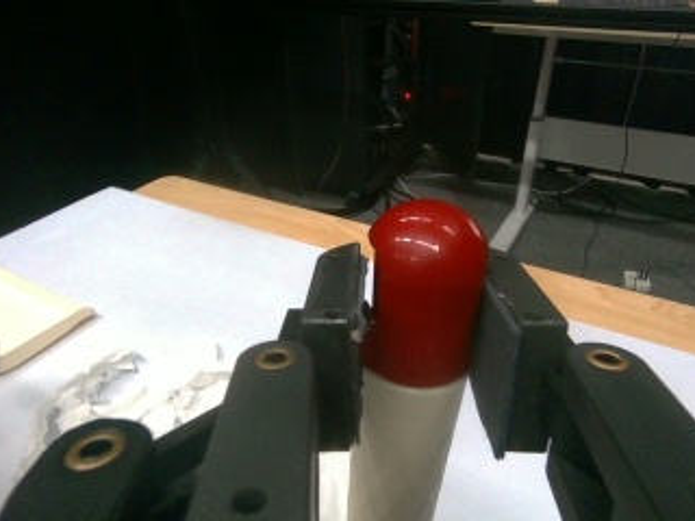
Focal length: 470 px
**Question:** nearer the camera? point <239, 294> or point <437, 346>
Reply in plain English.
**Answer:** The closer one is point <437, 346>.

**Question:** point <44, 296> further from lens than point <266, 124>
(Y/N)
**Answer:** N.

**Question:** Estimate how far from the lens point <641, 166> is. Give it in centimeters. Reply in plain English.
**Answer:** Somewhere near 149.8 cm.

**Question:** is point <687, 244> closer than 270 cm to the camera
(Y/N)
**Answer:** Y.

**Question:** What is the distance between the camera and point <35, 57>? Give it in centimeters. Reply in plain English.
**Answer:** Somewhere near 105.1 cm.

